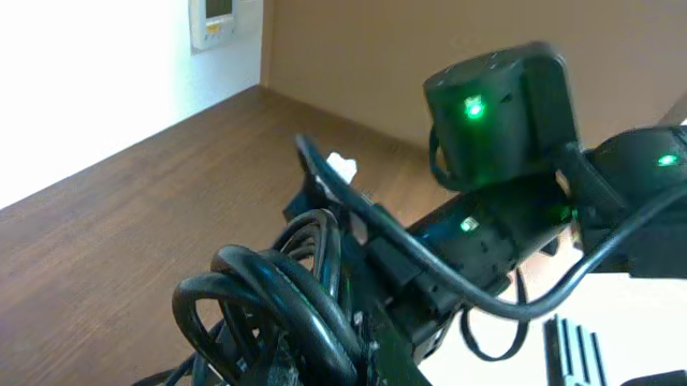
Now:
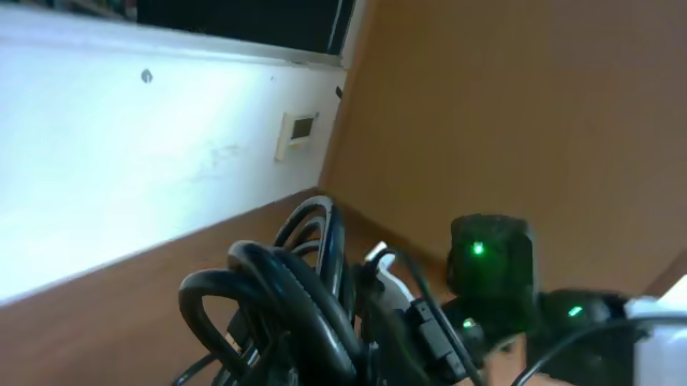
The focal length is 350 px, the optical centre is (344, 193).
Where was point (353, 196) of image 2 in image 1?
[305, 88]
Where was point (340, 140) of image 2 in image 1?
[277, 18]
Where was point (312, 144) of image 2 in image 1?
[240, 27]
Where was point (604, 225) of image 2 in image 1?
[604, 72]
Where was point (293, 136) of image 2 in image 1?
[209, 13]
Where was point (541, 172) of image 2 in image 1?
[529, 15]
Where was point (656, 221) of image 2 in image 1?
[667, 55]
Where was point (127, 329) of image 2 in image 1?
[20, 297]
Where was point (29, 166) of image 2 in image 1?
out of view
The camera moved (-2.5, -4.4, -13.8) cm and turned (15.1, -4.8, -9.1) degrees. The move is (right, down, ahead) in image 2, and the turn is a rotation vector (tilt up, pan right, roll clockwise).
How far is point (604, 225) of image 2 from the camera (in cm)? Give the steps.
Same point in image 1: (604, 72)
Lens distortion: small
With the camera's turn undone = (604, 72) rotated by (-15.1, 4.8, 9.1) degrees = (650, 209)
Disparity in x = 650 - 604 = 46 px
Pixels from centre = 650 - 344 = 306 px
Depth = (focal length * move right - pixels from centre * move ahead) / disparity = (350 * (-2.5) - 306 * (-13.8)) / 46 = (-875 - (-4222.8)) / 46 = 3347.8 / 46 = 72.8 cm
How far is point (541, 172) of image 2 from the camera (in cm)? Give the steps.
Same point in image 1: (529, 15)
Lens distortion: small
With the camera's turn undone = (529, 15) rotated by (-15.1, 4.8, 9.1) degrees = (569, 145)
Disparity in x = 569 - 541 = 28 px
Pixels from centre = 569 - 344 = 225 px
Depth = (focal length * move right - pixels from centre * move ahead) / disparity = (350 * (-2.5) - 225 * (-13.8)) / 28 = (-875 - (-3105)) / 28 = 2230 / 28 = 79.6 cm
